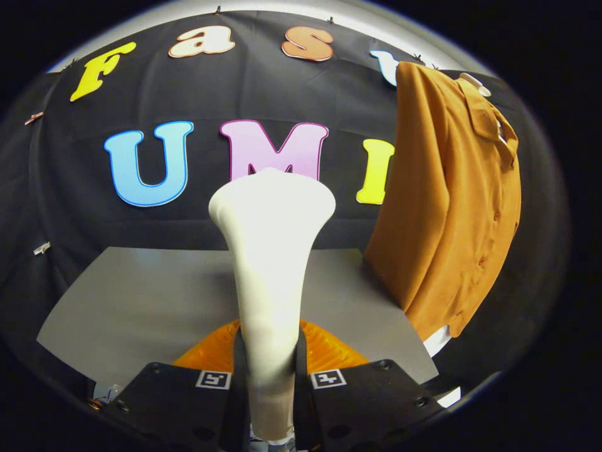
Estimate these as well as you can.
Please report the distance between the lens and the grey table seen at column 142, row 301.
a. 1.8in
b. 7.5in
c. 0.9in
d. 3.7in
b. 7.5in
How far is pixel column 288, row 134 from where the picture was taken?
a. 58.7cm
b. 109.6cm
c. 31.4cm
a. 58.7cm
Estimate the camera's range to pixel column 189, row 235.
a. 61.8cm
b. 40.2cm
a. 61.8cm
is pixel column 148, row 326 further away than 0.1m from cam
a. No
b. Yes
b. Yes
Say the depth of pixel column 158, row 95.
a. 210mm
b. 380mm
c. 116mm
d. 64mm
b. 380mm
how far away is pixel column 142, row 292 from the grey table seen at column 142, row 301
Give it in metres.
0.021m
